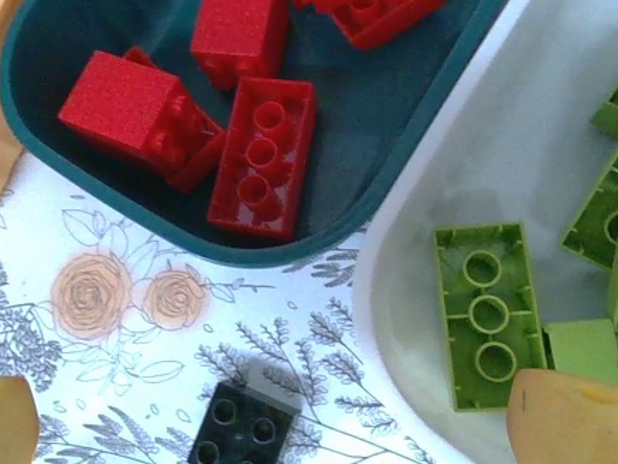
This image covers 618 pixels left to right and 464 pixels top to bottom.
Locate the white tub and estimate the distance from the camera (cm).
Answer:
[545,94], 23.1 cm

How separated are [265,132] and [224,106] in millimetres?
39

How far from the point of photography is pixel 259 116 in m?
0.226

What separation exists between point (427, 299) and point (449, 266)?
18 mm

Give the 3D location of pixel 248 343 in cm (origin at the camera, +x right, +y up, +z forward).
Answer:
(-2.6, -4.6, 23.3)

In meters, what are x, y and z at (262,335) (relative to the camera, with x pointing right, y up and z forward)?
(-0.020, -0.043, 0.233)

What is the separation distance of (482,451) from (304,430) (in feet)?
0.231

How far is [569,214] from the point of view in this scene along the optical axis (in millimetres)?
221

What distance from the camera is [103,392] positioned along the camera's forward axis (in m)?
0.238

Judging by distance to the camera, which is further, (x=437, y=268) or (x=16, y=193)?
(x=16, y=193)

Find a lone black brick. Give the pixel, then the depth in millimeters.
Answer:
[245, 436], 207 millimeters

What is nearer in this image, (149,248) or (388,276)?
(388,276)

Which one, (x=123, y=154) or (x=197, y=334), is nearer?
(x=123, y=154)

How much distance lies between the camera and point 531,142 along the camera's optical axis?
0.749 ft

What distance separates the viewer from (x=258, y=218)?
0.221m

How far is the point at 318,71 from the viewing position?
0.250m

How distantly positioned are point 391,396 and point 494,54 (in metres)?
0.108

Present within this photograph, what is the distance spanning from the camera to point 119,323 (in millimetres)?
243

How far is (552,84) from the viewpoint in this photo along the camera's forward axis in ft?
0.760
